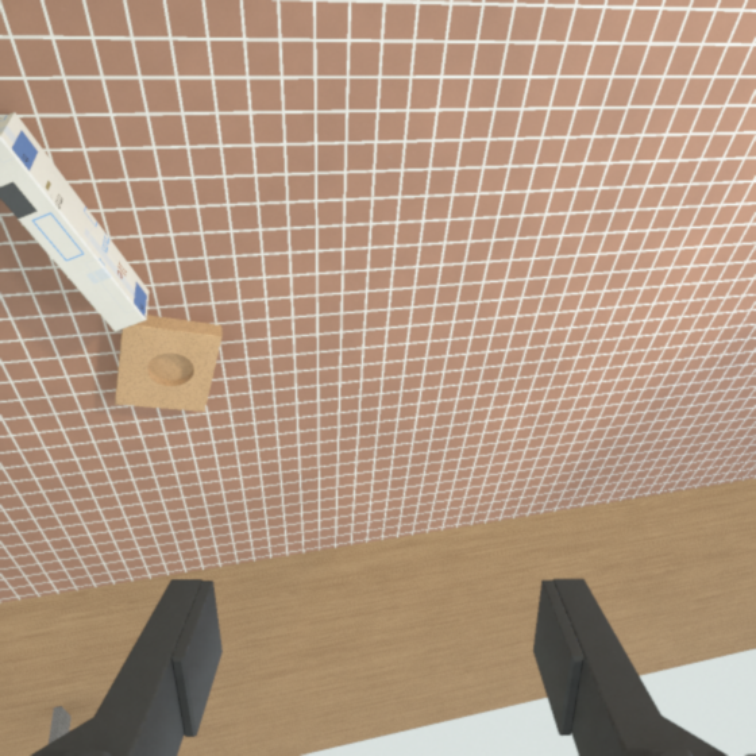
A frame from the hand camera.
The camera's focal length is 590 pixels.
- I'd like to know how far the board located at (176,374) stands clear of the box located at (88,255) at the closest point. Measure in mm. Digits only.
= 7
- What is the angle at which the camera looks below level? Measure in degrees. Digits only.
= 44
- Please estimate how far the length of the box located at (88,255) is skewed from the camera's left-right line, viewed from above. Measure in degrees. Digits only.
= 73
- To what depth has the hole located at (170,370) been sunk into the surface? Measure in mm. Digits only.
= 6
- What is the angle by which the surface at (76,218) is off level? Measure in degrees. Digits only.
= 89
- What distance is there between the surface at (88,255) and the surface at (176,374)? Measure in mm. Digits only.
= 106
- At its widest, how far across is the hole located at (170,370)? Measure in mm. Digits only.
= 27
